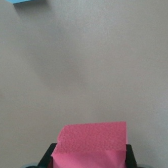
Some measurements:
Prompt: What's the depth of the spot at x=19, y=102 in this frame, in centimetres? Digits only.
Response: 37.6

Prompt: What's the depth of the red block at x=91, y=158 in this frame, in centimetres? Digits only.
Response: 13.8

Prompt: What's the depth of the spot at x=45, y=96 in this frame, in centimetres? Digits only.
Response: 36.6

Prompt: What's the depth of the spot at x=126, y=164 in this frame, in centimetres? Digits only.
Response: 12.6

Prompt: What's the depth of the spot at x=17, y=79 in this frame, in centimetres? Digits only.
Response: 37.0

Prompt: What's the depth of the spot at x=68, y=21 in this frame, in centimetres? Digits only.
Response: 34.1

